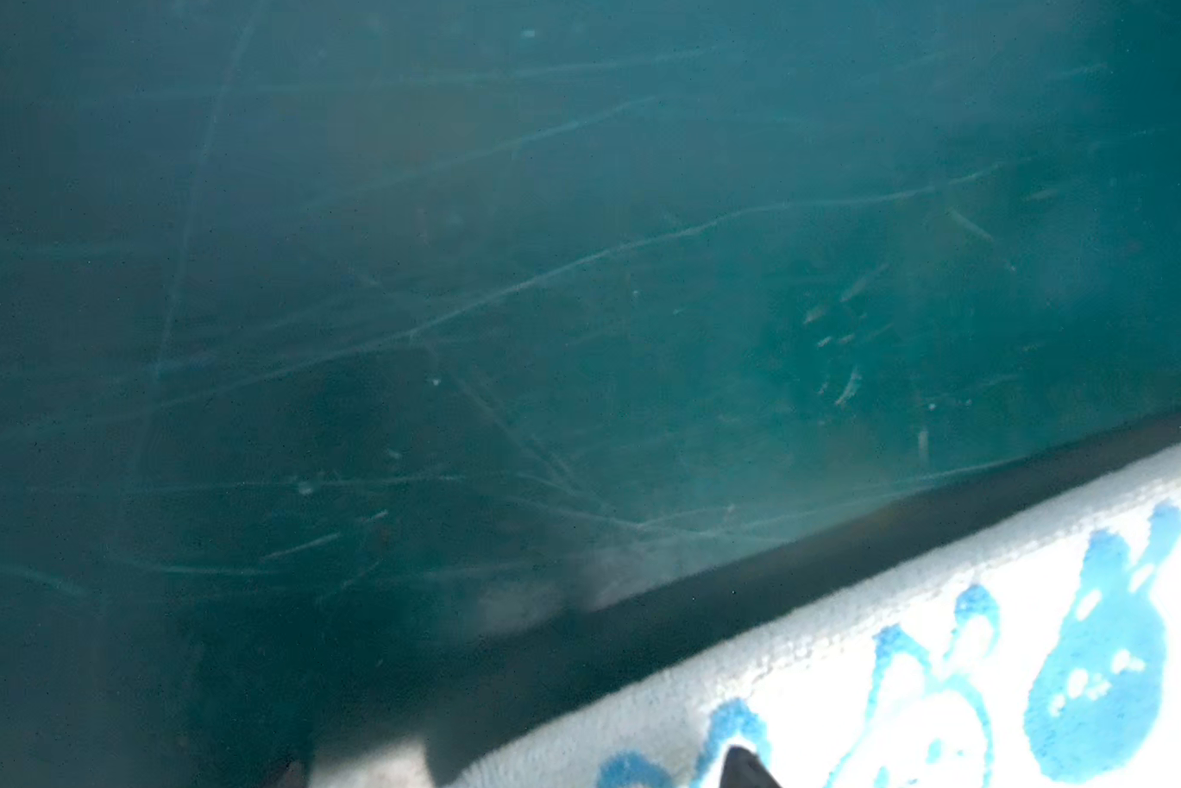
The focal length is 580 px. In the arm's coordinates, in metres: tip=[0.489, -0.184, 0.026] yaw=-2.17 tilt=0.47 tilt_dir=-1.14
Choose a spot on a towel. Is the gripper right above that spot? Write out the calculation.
Towel: pixel (1052, 721)
Going straight down, the gripper lands at: (487, 697)
Gap right in the picture ≈ 0.124 m
Gap up in the picture ≈ -0.015 m
Picture right, in the arm's axes = (cos(yaw), sin(yaw)) = (cos(-2.17), sin(-2.17)) = (-0.564, -0.826)
Picture up, in the arm's axes = (-sin(yaw), cos(yaw)) = (0.826, -0.564)
Move = gap right · picture right + gap up · picture up = 0.124 · (-0.564, -0.826) + (-0.015) · (0.826, -0.564) = (-0.082, -0.094) m
New position = tip + move = (0.489, -0.184) + (-0.082, -0.094) = (0.407, -0.278) m
Length of the move = √((-0.082)² + (-0.094)²) = 0.125 m
Lined up (within 0.02 m)? 0.125 ≥ 0.02, so no
